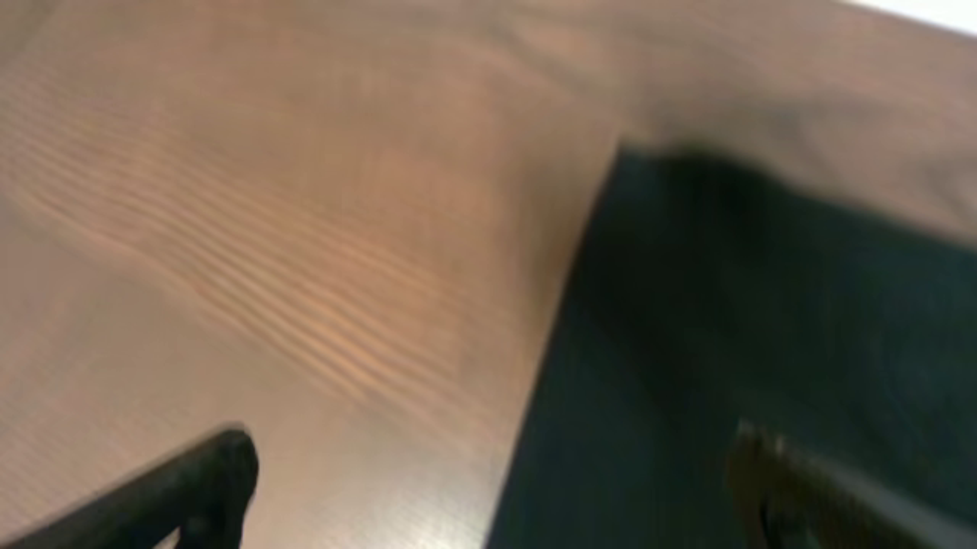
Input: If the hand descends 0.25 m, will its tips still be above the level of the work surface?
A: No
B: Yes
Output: A
